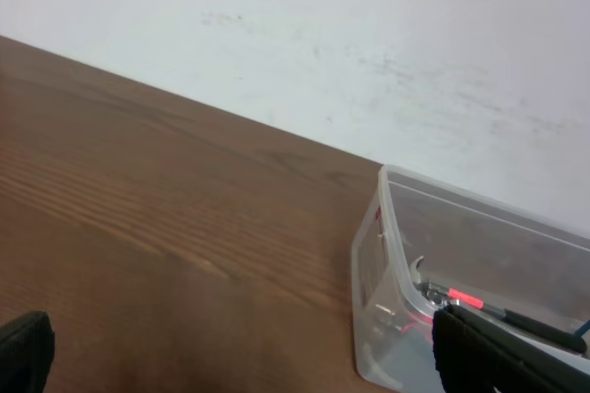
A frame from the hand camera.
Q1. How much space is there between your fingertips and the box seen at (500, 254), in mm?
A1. 403 millimeters.

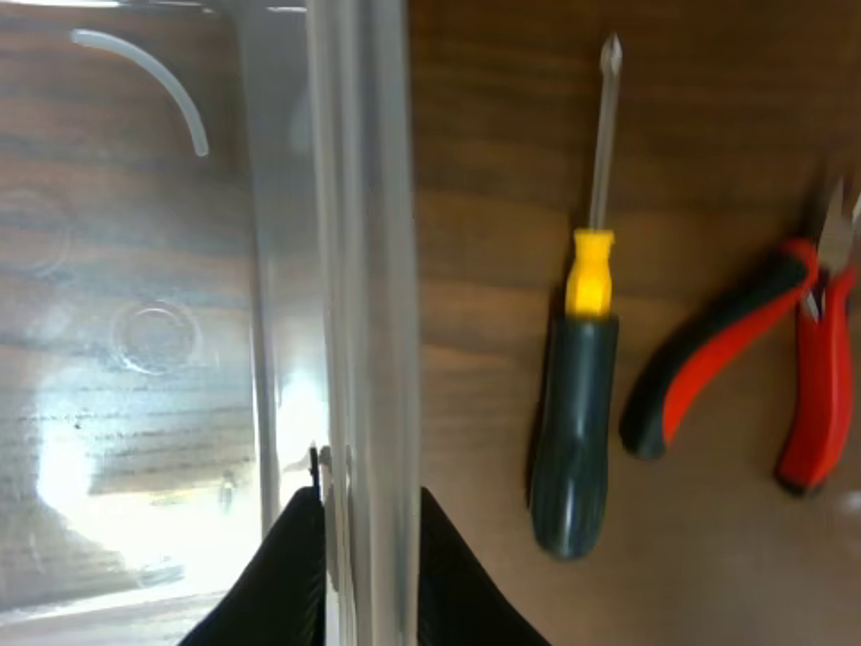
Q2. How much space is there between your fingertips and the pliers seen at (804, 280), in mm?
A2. 165 millimeters.

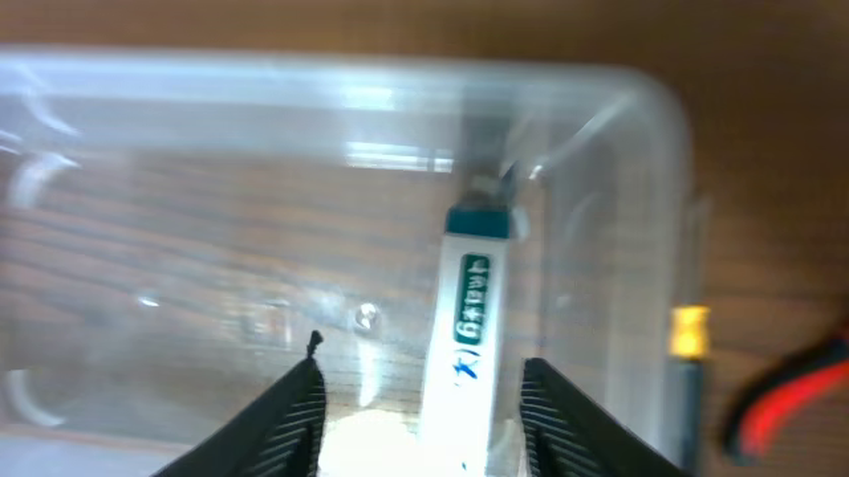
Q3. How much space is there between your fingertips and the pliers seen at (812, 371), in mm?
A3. 200 millimeters.

